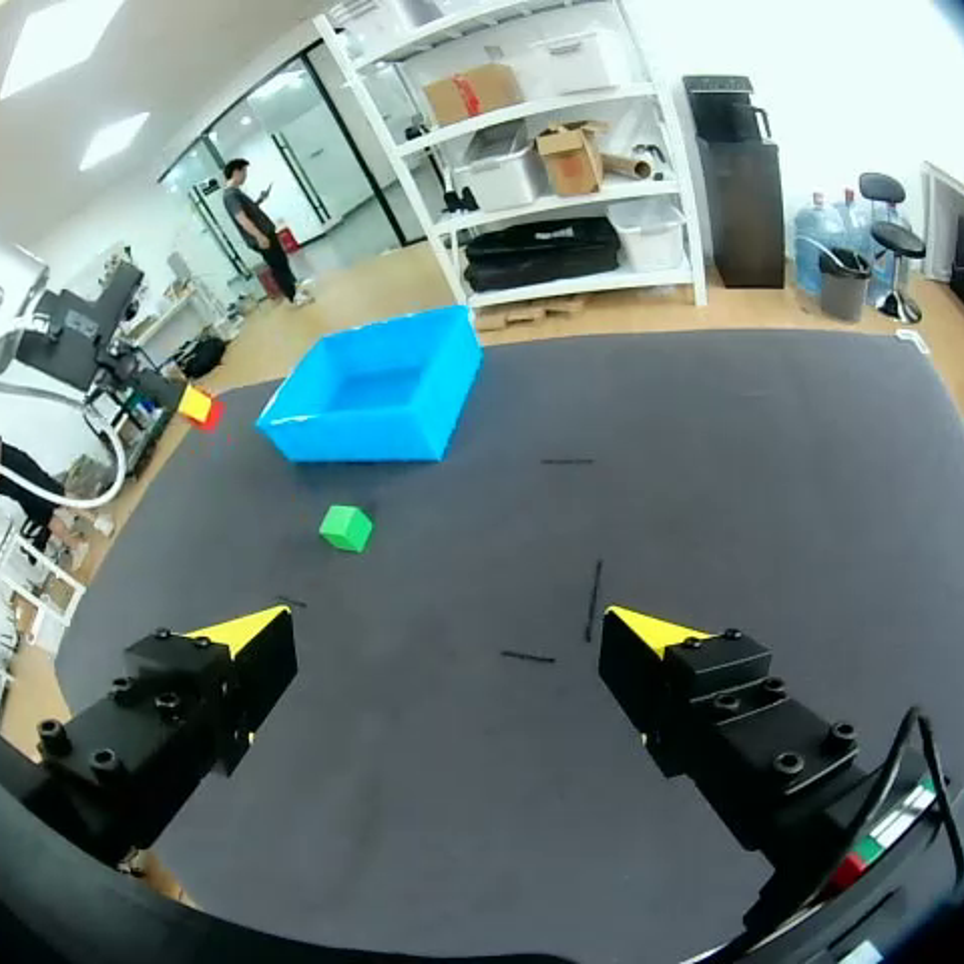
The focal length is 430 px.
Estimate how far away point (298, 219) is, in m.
3.566
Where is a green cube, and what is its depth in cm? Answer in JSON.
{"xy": [346, 527], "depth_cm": 35.0}
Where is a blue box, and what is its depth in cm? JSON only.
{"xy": [374, 388], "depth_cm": 53.2}
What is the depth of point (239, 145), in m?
2.917
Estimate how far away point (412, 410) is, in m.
0.353
